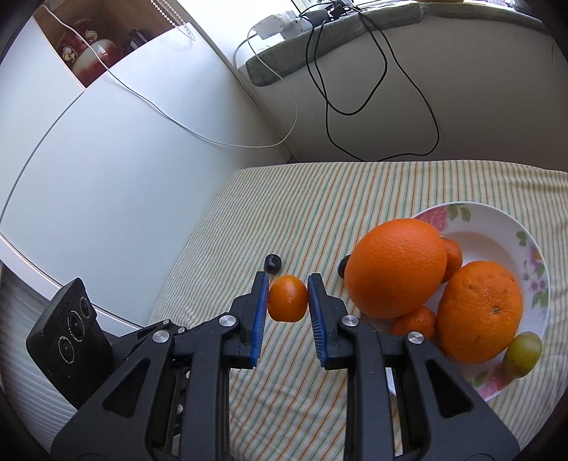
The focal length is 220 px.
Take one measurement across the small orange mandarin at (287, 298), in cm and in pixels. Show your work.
Physical size ≈ 2.6 cm
Edge pixels: (286, 322), (289, 274)
Size in the image = √((289 - 286)² + (322 - 274)²) = 48 px
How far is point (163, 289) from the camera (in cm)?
38.7
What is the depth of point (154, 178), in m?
0.374
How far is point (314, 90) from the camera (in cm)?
41.5
